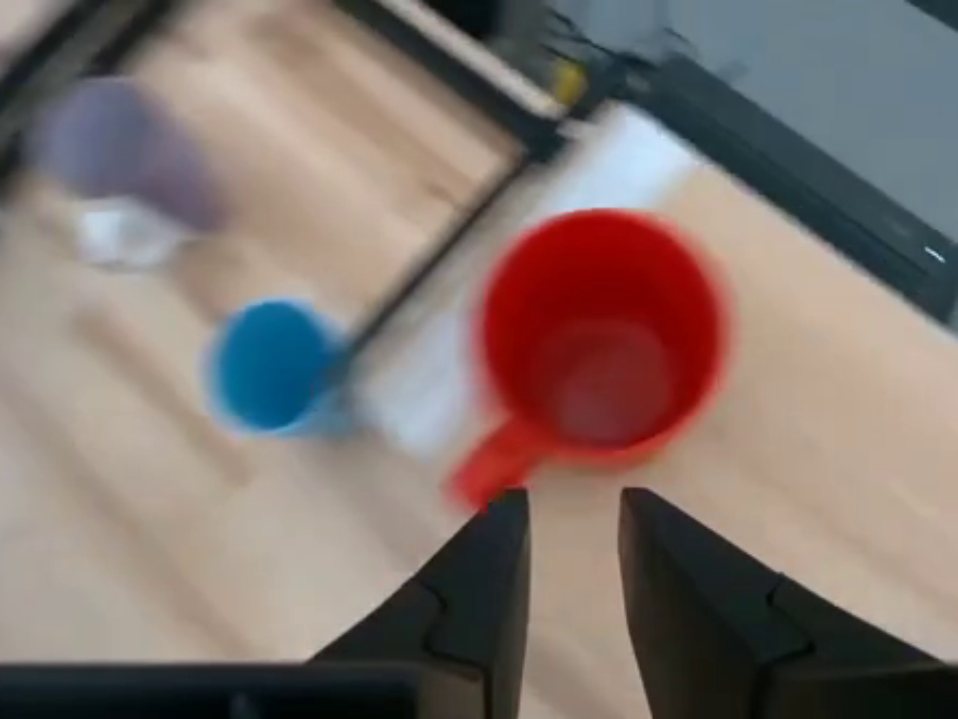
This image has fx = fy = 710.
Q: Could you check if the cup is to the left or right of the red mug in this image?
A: left
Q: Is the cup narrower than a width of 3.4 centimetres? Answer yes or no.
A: no
